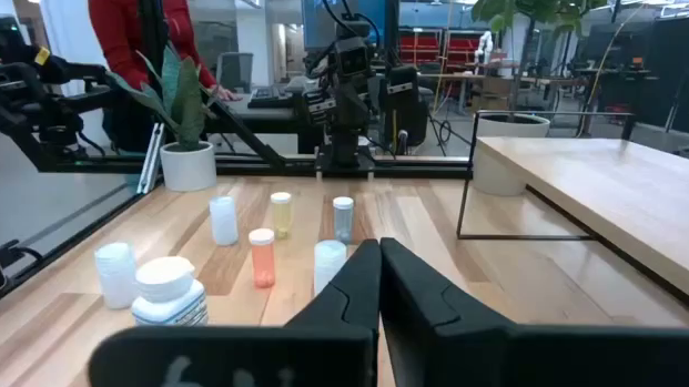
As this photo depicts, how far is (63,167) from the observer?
75.8 centimetres

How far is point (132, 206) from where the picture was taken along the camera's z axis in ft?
1.93

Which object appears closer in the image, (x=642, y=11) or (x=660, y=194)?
(x=660, y=194)

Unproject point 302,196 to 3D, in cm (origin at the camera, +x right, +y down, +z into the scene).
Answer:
(-7.6, 0.6, 65.0)

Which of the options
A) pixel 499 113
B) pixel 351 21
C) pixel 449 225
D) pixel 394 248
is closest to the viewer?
pixel 394 248

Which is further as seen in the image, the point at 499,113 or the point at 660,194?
the point at 499,113

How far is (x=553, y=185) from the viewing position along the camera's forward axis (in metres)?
0.28

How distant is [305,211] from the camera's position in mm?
590

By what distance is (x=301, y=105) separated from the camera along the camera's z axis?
44.53 inches

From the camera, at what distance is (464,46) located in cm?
373.8

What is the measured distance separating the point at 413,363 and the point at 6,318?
0.43m

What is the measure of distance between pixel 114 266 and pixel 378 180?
513mm

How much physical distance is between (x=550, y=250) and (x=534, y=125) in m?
0.27

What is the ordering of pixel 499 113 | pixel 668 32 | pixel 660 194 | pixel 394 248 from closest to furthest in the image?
pixel 394 248, pixel 660 194, pixel 499 113, pixel 668 32

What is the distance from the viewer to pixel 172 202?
2.017ft

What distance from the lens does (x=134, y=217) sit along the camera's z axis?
544 millimetres

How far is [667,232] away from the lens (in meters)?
0.20

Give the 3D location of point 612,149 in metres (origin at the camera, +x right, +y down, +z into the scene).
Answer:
(0.310, -0.051, 0.411)

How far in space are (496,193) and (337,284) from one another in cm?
67.8

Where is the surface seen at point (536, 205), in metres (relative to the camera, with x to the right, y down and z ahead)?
(0.343, 0.022, 0.639)

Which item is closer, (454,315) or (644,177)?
(454,315)

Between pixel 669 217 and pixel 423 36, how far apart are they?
12.778ft

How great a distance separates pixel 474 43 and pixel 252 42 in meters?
2.28
